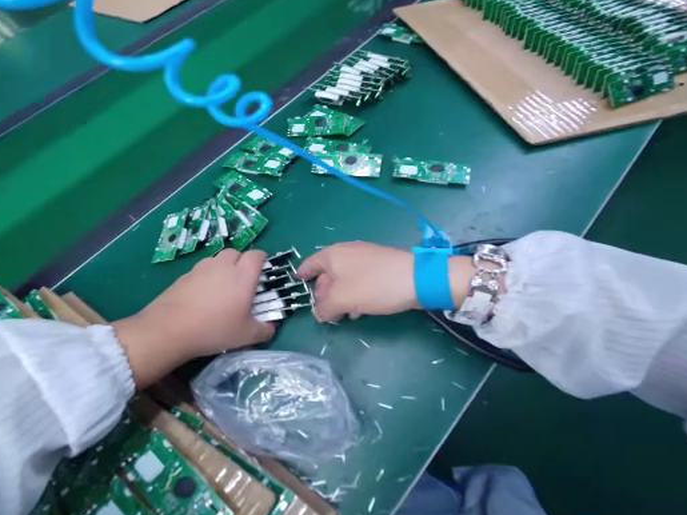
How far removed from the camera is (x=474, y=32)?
50.6 centimetres

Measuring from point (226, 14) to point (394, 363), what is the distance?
0.744 metres

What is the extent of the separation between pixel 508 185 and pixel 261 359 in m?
0.301

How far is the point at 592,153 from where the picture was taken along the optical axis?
1.419 ft

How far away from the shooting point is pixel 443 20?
0.521m

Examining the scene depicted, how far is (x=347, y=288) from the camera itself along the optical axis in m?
0.285

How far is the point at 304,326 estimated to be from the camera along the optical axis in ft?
1.170

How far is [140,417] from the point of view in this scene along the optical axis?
28.2 cm

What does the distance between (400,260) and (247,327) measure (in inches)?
4.83

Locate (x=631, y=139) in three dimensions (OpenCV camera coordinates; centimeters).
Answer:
(27.2, -15.4, 44.0)

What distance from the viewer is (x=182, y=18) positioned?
2.044ft

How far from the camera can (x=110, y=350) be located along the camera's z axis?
22.4 cm

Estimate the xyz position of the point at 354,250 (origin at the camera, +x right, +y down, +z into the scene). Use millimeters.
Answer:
(6, -8, 295)

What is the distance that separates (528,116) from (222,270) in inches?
14.10

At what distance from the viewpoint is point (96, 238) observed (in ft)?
1.368

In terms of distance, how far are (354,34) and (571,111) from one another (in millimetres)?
320

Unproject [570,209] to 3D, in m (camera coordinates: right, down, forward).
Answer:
(0.196, -0.061, 0.411)
